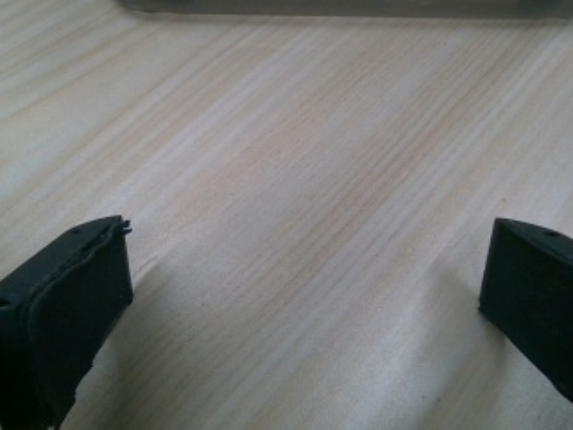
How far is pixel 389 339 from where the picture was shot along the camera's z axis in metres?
0.10

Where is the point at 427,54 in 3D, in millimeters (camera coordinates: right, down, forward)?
(50, -58, 141)

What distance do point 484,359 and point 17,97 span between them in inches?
6.30

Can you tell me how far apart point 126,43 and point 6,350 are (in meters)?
0.12

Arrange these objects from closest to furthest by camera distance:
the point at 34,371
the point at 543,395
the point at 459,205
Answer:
the point at 34,371
the point at 543,395
the point at 459,205

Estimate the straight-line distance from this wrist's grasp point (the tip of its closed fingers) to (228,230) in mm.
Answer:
22

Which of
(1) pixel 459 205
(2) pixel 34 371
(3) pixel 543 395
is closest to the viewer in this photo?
(2) pixel 34 371

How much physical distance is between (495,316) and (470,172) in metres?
0.04

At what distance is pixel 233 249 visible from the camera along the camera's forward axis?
0.342ft

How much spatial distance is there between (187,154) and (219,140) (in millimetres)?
11

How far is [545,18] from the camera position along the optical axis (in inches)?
6.01

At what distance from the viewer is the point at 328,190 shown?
114mm

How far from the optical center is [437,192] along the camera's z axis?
0.378 ft

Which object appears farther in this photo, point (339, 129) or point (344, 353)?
point (339, 129)

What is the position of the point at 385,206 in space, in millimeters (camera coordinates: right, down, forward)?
(28, -2, 112)

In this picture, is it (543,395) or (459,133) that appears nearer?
(543,395)

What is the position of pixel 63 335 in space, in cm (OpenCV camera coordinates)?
(-3.7, 2.0, 6.2)

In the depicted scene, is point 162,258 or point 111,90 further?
point 111,90

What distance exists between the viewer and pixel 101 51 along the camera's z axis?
5.37 inches

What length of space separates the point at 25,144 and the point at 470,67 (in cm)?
15.1

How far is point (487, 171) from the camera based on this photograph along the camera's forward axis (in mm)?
119

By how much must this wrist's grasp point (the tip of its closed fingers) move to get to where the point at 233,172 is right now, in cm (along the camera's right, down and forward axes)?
(-2.1, -1.9, 0.2)

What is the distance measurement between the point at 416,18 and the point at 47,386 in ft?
0.53

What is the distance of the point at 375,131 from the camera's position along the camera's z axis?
0.409 ft

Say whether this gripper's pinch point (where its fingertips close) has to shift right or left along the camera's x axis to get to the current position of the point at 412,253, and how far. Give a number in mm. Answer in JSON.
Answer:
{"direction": "right", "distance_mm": 29}

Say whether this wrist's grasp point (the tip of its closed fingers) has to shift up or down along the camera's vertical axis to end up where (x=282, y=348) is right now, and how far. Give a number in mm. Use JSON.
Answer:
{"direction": "down", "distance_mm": 26}

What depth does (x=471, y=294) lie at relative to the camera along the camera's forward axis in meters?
0.10
